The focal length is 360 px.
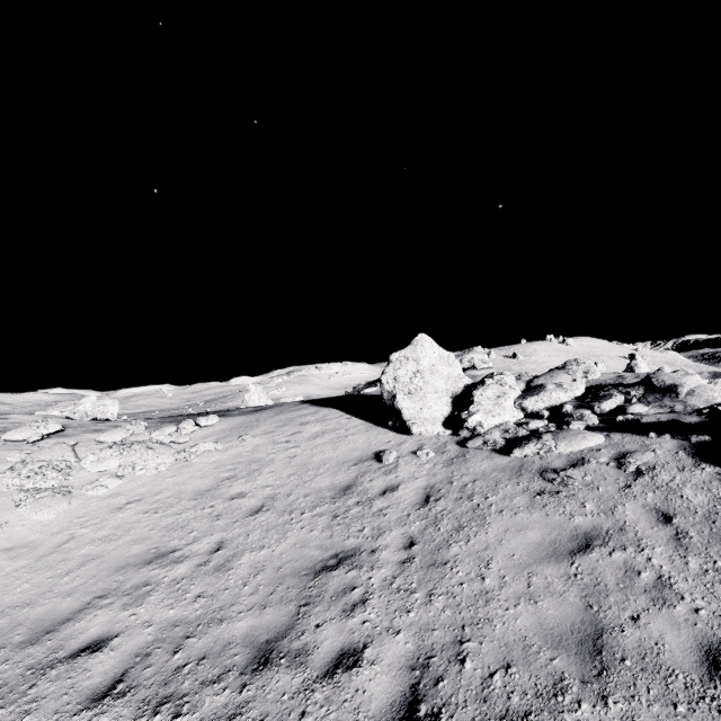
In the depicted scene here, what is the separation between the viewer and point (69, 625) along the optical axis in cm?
612

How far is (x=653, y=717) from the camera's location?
11.2 feet

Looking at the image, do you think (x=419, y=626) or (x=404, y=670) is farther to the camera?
(x=419, y=626)

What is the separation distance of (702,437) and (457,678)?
698 cm

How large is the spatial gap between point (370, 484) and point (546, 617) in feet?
16.3

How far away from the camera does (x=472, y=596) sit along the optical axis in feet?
17.3

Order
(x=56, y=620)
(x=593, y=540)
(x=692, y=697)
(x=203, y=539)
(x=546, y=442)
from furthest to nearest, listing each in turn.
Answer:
(x=546, y=442) > (x=203, y=539) > (x=56, y=620) > (x=593, y=540) > (x=692, y=697)

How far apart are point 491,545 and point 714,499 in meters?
3.65

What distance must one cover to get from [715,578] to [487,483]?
12.4ft

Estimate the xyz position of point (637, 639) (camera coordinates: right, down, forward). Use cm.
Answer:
(318, 321, 414)

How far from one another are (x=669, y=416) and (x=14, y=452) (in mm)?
20830

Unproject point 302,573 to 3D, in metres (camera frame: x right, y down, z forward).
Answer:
(-1.04, 3.84, 6.49)

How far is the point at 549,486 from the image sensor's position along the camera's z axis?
23.9ft

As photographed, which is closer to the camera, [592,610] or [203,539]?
[592,610]

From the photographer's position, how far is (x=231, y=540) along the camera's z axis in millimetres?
7895

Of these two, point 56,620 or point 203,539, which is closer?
point 56,620

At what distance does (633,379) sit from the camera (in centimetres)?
1248

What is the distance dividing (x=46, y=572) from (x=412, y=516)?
308 inches

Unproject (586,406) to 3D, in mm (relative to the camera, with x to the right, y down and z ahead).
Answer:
(6251, 1263, 9977)

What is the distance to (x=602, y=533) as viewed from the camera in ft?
19.0

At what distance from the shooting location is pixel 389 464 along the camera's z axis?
999 centimetres

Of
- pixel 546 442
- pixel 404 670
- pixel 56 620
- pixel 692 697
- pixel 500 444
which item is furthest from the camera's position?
pixel 500 444

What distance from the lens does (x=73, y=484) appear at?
11.3 metres
